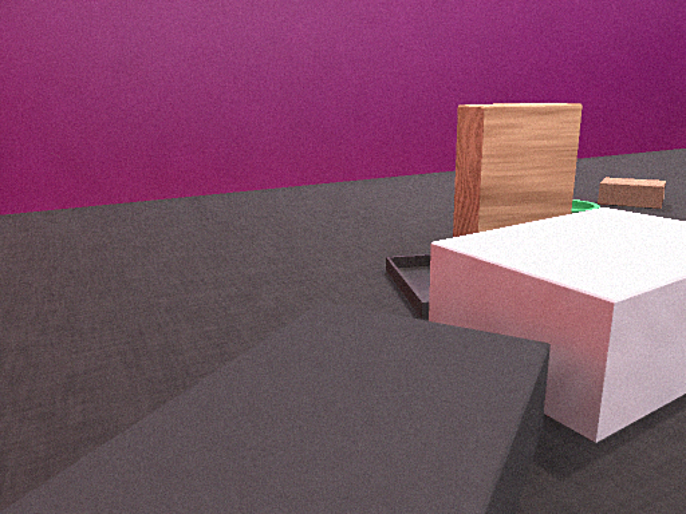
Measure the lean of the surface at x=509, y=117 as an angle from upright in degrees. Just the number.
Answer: 0
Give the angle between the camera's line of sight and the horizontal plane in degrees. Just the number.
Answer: 17
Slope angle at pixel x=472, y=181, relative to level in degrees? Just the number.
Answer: 90
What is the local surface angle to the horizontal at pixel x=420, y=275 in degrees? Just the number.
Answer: 0
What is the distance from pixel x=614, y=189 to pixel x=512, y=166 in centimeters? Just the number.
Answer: 29.0
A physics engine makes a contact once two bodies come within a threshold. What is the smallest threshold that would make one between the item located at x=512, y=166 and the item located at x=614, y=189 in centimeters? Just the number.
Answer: 22.0
